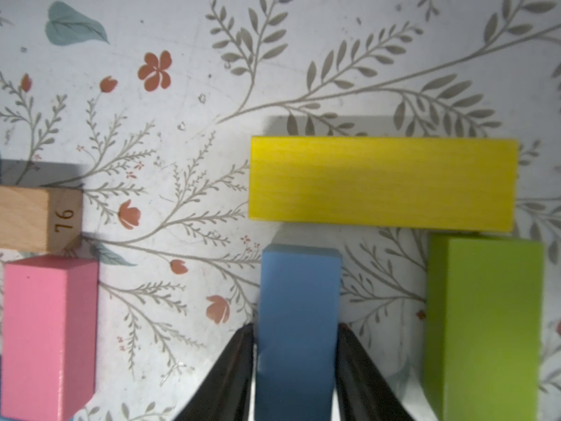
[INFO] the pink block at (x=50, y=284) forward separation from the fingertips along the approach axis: 8 millimeters
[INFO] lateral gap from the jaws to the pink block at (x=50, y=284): left by 99 millimeters
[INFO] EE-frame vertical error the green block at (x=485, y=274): up by 35 millimeters
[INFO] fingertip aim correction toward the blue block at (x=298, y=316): right by 0 millimeters, up by 18 millimeters
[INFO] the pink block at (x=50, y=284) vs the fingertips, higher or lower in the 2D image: higher
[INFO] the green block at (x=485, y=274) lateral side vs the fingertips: right
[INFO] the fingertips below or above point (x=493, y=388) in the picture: above
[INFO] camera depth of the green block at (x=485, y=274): 77 millimeters
